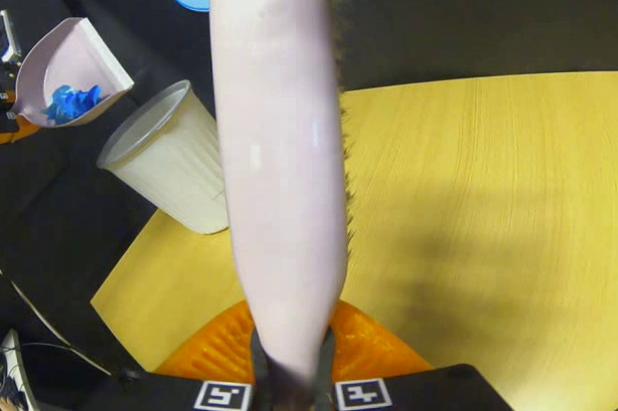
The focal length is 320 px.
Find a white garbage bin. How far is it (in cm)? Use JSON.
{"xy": [169, 159], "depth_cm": 41.7}
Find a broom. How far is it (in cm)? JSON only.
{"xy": [280, 144], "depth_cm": 8.7}
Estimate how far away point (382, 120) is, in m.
0.525
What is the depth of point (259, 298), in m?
0.099
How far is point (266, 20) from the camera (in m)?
0.083
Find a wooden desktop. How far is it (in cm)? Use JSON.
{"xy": [521, 214], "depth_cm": 28.7}
